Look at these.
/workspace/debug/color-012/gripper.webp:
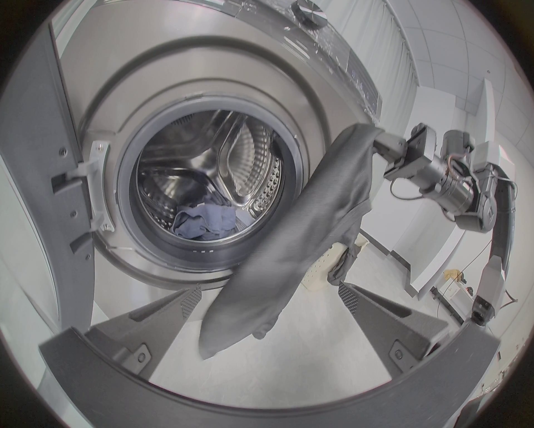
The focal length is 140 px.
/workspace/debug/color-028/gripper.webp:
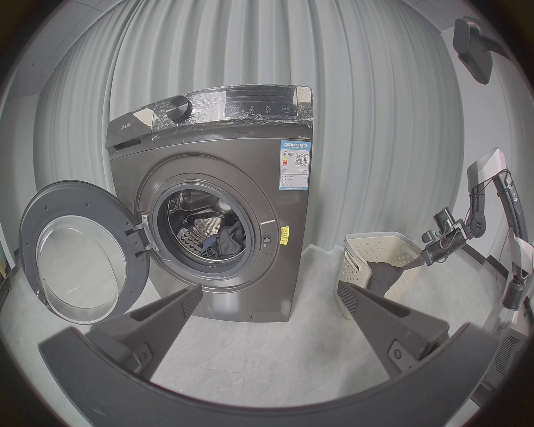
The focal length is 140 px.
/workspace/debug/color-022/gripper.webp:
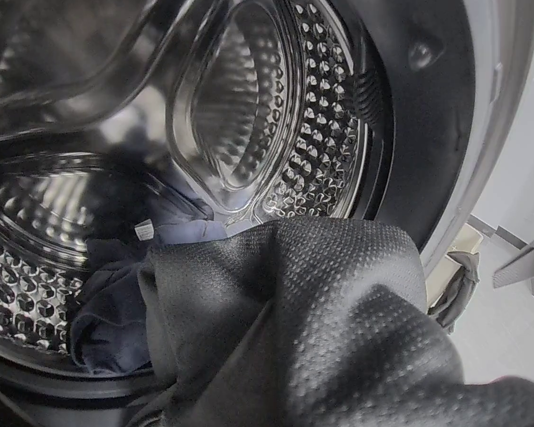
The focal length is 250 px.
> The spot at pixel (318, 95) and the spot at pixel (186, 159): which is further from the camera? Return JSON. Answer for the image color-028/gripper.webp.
{"estimate": "spot at pixel (318, 95)"}
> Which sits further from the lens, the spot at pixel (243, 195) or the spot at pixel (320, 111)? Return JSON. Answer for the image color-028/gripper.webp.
{"estimate": "spot at pixel (320, 111)"}
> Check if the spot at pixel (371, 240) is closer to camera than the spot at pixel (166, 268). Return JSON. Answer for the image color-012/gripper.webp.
{"estimate": false}
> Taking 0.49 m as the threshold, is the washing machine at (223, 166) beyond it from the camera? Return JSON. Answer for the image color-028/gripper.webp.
{"estimate": false}
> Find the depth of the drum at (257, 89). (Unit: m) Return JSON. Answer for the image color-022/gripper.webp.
{"estimate_m": 0.347}
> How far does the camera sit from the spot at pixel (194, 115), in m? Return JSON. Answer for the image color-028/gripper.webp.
{"estimate_m": 0.255}
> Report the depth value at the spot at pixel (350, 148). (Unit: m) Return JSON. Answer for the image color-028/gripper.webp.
{"estimate_m": 0.767}
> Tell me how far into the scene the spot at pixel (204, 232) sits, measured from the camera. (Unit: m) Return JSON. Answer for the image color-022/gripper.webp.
{"estimate_m": 0.385}
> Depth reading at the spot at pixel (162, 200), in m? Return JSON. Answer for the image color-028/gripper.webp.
{"estimate_m": 0.341}
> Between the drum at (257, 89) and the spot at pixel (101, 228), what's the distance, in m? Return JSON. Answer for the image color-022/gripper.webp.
{"estimate_m": 0.328}
